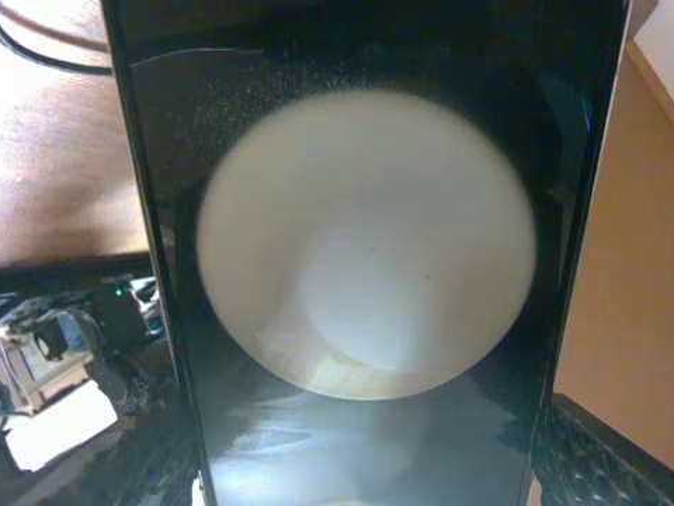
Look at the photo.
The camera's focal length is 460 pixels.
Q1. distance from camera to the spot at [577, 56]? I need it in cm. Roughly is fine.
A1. 6 centimeters

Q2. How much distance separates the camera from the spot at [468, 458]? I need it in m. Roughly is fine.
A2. 0.09 meters

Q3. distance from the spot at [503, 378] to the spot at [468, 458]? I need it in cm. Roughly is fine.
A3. 2 centimeters

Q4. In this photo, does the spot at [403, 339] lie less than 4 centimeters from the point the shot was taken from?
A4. no

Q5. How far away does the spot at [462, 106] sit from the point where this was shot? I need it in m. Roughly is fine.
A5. 0.07 meters

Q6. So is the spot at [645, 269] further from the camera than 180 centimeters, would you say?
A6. no

